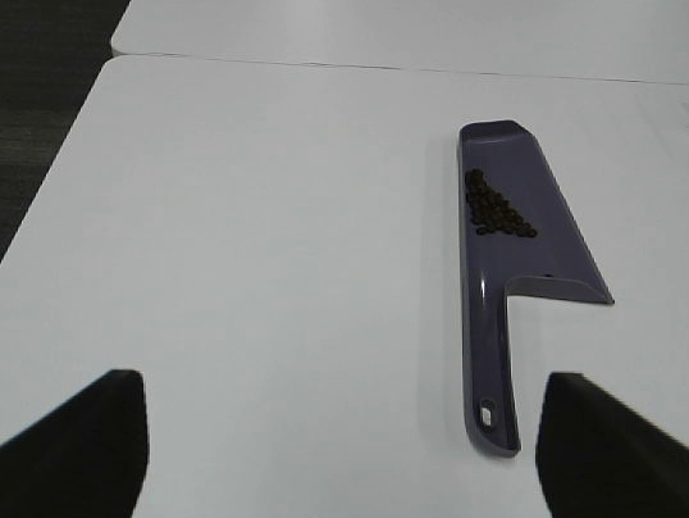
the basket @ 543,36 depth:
Not in frame
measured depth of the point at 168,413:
39.6 cm
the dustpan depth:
42.9 cm
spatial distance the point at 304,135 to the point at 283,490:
32.1 cm
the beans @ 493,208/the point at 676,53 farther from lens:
The point at 676,53
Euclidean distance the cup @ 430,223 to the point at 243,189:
Not in view
